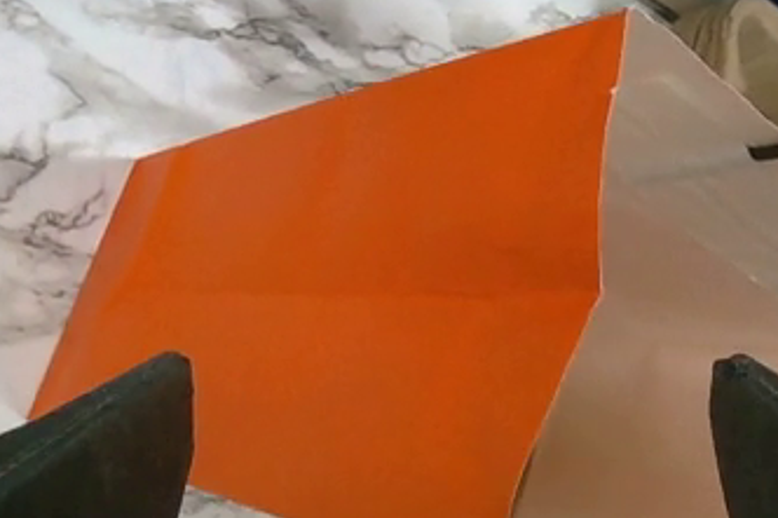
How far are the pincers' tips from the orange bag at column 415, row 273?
58 mm
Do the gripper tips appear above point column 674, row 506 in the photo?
yes
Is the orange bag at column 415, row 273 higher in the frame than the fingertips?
yes
